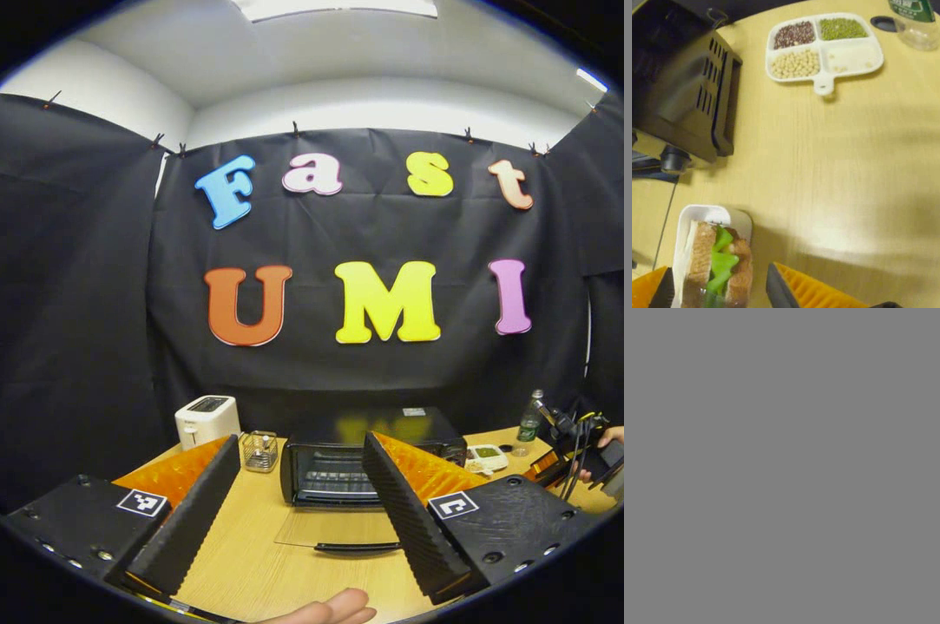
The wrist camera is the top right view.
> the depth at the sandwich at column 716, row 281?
105mm.
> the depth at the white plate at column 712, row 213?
214mm.
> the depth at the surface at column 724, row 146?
267mm.
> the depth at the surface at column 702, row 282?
103mm.
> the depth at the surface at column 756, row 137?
277mm.
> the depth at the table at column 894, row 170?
203mm.
